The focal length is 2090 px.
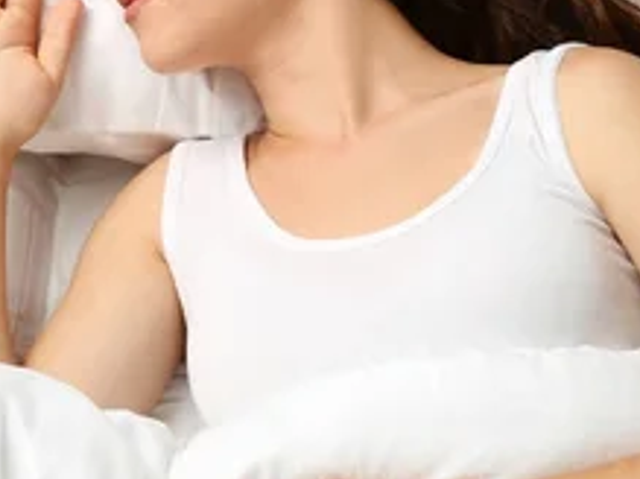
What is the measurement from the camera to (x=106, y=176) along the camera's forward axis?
158 centimetres

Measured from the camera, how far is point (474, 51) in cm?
157

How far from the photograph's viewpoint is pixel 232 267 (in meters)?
1.40

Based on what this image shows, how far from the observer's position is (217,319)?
1.39m

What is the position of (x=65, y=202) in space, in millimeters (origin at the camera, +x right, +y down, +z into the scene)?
(-190, -27, 1567)

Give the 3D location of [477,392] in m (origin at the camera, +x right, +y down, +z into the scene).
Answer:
(0.09, 0.09, 1.19)

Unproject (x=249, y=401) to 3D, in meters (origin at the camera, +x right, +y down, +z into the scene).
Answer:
(-0.05, 0.10, 1.36)

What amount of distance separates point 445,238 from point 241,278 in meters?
0.14

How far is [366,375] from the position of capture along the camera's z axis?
3.93ft

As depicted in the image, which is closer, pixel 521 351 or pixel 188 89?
pixel 521 351

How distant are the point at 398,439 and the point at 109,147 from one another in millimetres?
442

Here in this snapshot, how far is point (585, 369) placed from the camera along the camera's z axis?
1215 millimetres

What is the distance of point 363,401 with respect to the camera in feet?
3.89

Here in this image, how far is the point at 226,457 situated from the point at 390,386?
10 centimetres

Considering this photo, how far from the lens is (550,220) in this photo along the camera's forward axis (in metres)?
1.34

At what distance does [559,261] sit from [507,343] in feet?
0.21

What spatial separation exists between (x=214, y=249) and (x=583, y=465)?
336mm

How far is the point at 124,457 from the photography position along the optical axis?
1198 mm

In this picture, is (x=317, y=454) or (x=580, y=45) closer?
(x=317, y=454)

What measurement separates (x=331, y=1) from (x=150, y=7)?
5.3 inches
